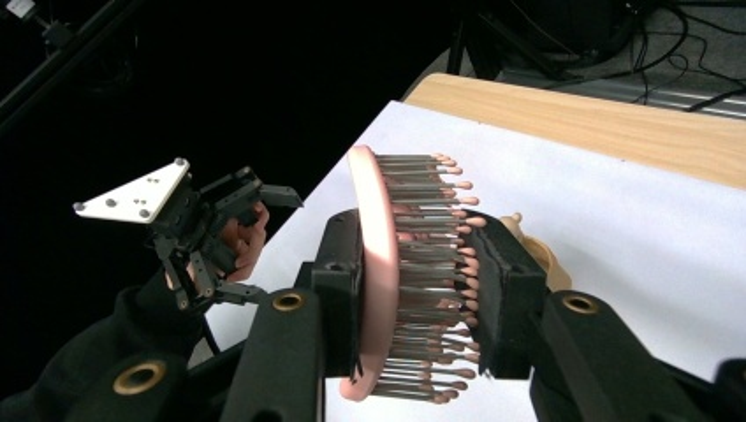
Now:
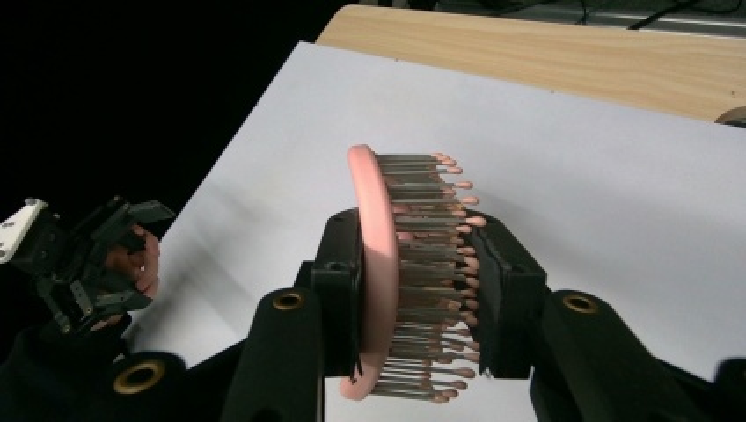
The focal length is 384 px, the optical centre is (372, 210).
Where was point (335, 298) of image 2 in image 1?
on the gripper
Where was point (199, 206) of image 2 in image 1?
[292, 231]
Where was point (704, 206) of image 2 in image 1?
out of view
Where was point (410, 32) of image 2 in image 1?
[491, 100]
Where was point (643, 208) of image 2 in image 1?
[708, 266]
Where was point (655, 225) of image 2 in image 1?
[720, 282]
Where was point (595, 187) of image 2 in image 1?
[662, 244]
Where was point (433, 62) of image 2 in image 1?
[511, 127]
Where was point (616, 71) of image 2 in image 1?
[683, 147]
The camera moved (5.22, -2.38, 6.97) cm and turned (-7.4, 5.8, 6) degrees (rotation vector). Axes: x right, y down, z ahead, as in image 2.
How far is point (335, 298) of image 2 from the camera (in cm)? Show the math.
Same point in image 1: it moves with the camera, so can't triangulate
Depth ~ 7.3 cm
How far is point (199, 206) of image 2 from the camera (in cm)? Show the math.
Same point in image 1: (292, 231)
Lens distortion: small
With the camera's turn undone = (292, 231) rotated by (7.4, -5.8, -6) degrees = (251, 192)
Parallax in x = 251 - 199 = 52 px
Pixels from centre = 251 - 372 = -121 px
Depth = (focal length * move right - pixels from centre * move ahead) / parallax = (384 * 5.22 - (-121) * 6.97) / 52 = (2004.48 - (-843.37)) / 52 = 2847.85 / 52 = 54.8 cm
